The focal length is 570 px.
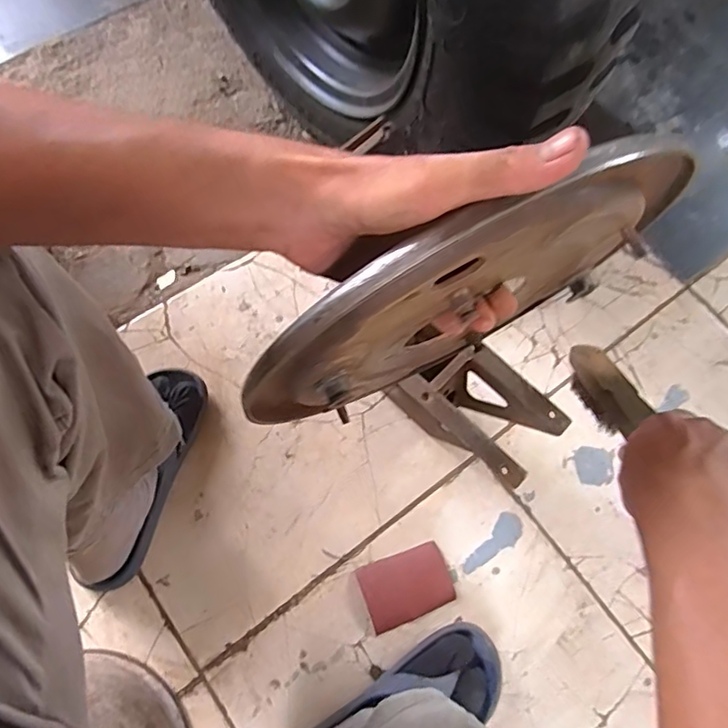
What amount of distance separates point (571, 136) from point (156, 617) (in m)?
0.64

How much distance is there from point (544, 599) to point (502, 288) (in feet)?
1.57

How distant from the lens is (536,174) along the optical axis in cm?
21.0

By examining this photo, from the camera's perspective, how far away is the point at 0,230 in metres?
0.24

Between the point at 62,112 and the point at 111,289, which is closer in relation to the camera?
the point at 62,112

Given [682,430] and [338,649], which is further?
[338,649]

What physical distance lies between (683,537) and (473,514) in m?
0.44

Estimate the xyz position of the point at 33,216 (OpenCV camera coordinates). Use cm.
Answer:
(-13.9, -6.2, 23.7)

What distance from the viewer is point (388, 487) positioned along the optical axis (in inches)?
27.28

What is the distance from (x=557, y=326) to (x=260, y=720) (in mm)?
601

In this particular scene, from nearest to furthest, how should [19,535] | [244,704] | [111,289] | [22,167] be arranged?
[22,167]
[19,535]
[244,704]
[111,289]

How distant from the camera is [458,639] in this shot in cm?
60.6

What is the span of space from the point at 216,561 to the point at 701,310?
0.73 meters

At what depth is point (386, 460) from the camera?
2.313 feet

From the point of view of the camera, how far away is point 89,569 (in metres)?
0.56

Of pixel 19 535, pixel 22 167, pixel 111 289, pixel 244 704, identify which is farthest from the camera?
pixel 111 289

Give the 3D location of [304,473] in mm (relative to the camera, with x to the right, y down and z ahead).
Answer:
(-73, 133, 689)

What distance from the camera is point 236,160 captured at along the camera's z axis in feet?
0.77

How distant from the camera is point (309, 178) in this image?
23.6cm

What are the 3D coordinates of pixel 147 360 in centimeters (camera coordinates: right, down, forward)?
(-28.0, -0.5, 73.1)

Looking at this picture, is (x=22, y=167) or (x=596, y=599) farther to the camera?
(x=596, y=599)

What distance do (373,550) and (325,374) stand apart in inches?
16.27

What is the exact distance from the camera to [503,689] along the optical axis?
629 mm
